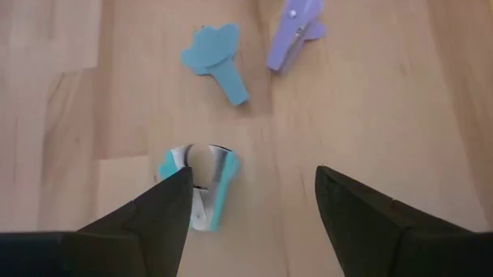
(1) Give me the side offset to the teal staple remover at (209, 196), measured from the fingertips.
Solution: Approximately 2.4 centimeters left.
(2) How far is the teal staple remover at (209, 196) in front of your fingers, counting only the direction they point?
Solution: The teal staple remover at (209, 196): 4.4 centimeters.
(3) Seen from my wrist camera, is the teal staple remover at (209, 196) above or below my line, and how far?
Solution: 3.9 centimeters down relative to the gripper axis.
